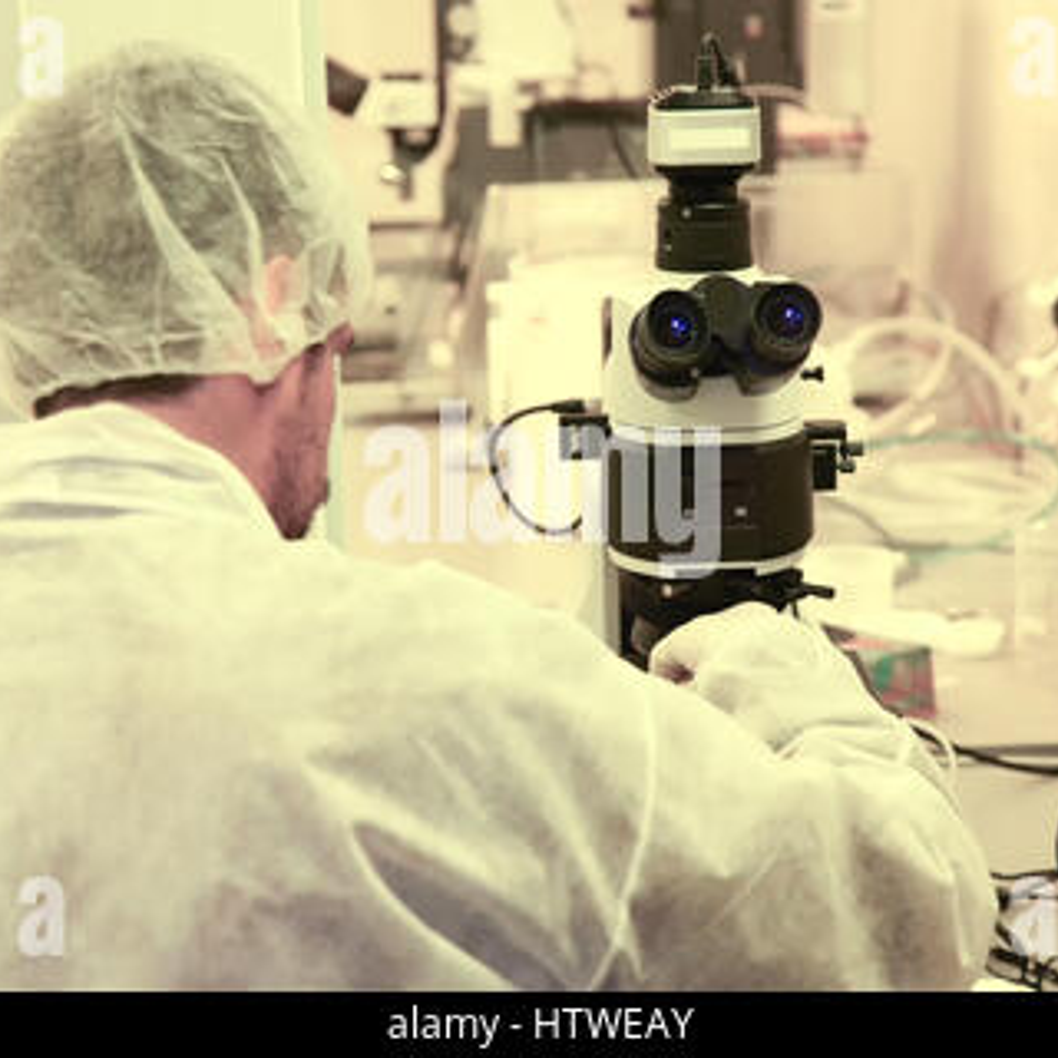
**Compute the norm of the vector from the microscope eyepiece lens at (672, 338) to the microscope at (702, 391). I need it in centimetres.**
about 5.2 centimetres

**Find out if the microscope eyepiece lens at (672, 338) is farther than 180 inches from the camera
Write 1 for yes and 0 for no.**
0

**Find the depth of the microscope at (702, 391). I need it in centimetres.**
about 208.2 centimetres

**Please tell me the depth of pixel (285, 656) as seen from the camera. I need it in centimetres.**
about 171.1 centimetres

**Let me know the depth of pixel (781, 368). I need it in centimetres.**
about 205.7 centimetres

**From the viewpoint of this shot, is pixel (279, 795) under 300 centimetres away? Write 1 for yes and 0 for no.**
1

